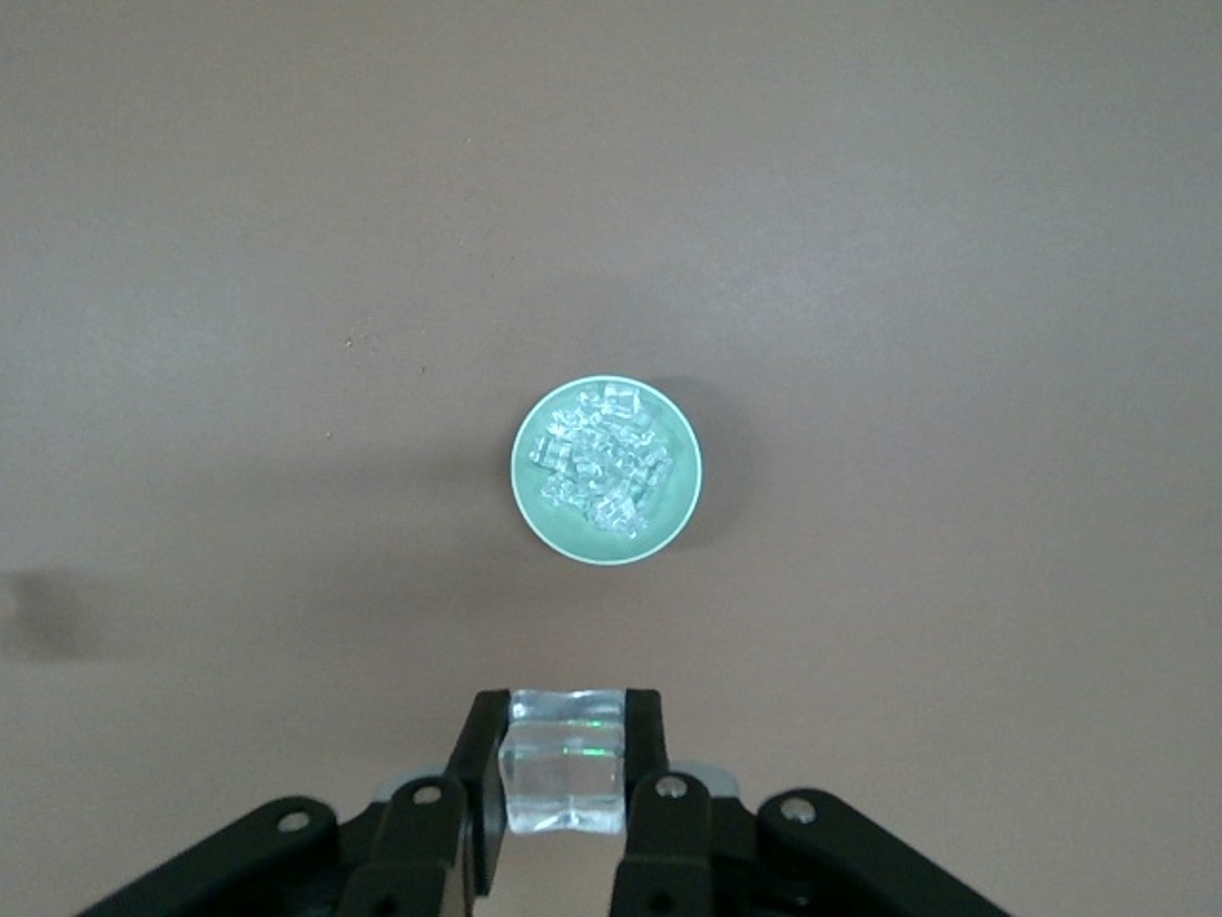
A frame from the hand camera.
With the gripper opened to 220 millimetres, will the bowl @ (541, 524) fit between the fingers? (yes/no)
yes
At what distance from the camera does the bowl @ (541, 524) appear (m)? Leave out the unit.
0.536
